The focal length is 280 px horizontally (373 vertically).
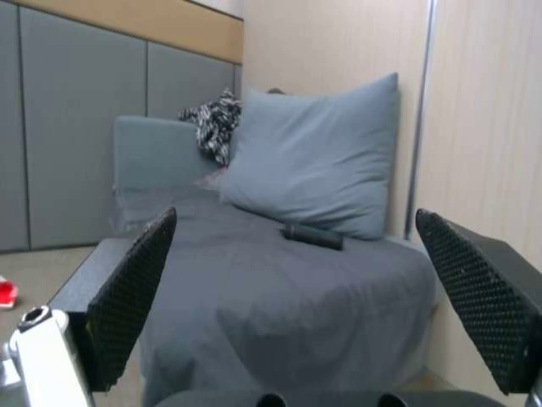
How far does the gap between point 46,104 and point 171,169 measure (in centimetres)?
59.5

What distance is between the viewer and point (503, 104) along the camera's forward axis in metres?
0.673

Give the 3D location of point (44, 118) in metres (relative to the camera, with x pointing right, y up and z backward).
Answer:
(-1.072, 0.293, -1.287)

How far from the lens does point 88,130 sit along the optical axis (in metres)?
1.382

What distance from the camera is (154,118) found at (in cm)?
146.5

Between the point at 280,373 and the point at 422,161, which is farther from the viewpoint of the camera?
the point at 422,161

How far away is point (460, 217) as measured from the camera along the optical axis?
764 mm

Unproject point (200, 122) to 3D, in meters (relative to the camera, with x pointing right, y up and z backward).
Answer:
(-0.410, 0.338, -1.555)

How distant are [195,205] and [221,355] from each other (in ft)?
2.225

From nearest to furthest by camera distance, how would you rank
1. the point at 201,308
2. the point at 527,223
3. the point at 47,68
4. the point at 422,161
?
the point at 201,308, the point at 527,223, the point at 422,161, the point at 47,68

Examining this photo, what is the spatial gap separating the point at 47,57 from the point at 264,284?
1.420m

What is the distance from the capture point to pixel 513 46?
65.4cm

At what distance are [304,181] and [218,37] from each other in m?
1.133

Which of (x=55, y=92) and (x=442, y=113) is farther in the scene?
(x=55, y=92)

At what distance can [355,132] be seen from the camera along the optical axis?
0.894 metres

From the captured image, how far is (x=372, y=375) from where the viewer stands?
0.579 meters

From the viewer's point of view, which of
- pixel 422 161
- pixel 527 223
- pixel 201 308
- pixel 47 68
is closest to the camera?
pixel 201 308

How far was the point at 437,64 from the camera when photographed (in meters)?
0.797

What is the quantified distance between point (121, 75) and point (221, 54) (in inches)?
22.48

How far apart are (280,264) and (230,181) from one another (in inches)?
21.78

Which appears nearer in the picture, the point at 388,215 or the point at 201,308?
the point at 201,308

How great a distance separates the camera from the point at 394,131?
0.894 meters

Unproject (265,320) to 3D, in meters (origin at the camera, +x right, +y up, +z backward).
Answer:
(-0.012, -0.135, -0.423)
